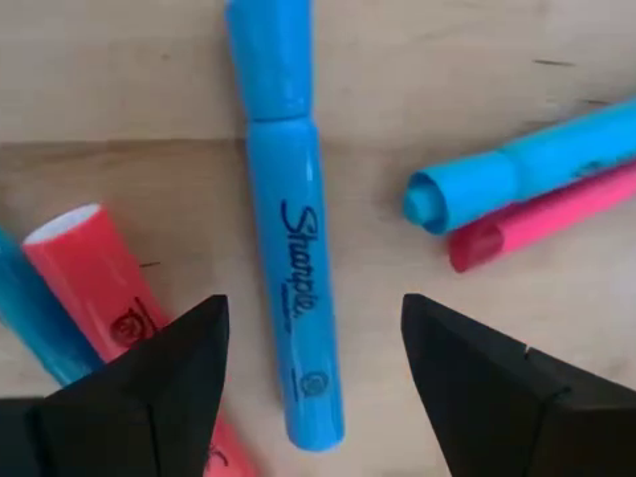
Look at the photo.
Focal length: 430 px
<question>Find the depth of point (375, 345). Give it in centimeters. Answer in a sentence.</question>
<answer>The range from the camera to point (375, 345) is 14.0 cm.</answer>
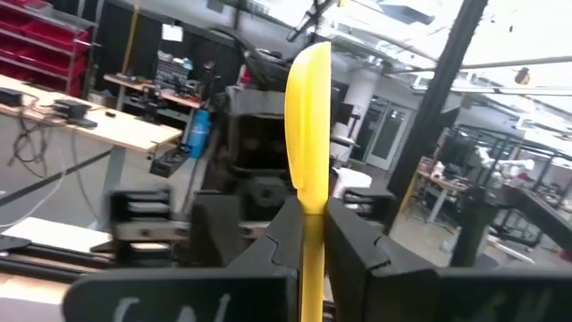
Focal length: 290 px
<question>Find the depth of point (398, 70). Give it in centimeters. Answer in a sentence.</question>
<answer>The range from the camera to point (398, 70) is 498.9 cm.</answer>
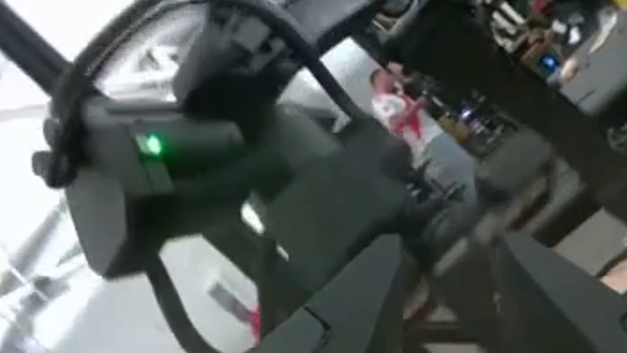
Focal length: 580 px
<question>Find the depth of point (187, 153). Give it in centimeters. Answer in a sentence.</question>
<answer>The range from the camera to point (187, 153) is 25.8 cm.</answer>
